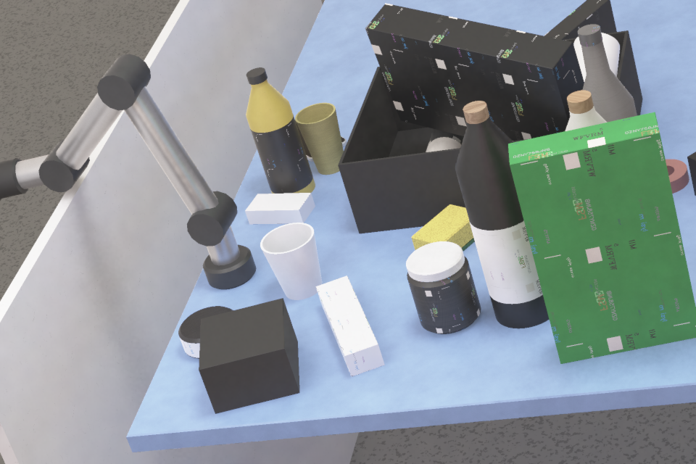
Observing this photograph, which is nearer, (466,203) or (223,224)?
(466,203)

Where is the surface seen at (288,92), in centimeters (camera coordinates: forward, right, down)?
(323.2, -10.3, -24.2)

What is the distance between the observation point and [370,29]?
2.706 meters

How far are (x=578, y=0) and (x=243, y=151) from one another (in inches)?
27.36

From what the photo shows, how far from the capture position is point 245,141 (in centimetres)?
350.7

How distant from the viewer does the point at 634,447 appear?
3670 millimetres

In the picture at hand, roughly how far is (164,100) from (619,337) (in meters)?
1.113

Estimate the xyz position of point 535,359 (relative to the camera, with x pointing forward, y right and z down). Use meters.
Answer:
(2.374, 0.239, 0.162)

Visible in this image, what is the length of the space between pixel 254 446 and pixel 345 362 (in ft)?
3.055

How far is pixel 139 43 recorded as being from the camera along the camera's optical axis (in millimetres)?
6070

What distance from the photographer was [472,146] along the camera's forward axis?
232.6 centimetres

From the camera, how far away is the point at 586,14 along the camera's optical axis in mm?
2987

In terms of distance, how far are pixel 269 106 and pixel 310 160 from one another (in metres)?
0.193

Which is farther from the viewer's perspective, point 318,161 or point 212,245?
point 318,161

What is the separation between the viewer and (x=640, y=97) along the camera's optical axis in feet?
9.377

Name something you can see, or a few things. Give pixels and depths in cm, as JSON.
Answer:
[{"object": "block", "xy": [280, 208], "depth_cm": 283.5}]

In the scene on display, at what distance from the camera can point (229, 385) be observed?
243.7 cm

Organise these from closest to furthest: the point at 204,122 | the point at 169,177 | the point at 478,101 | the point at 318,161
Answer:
1. the point at 478,101
2. the point at 169,177
3. the point at 318,161
4. the point at 204,122
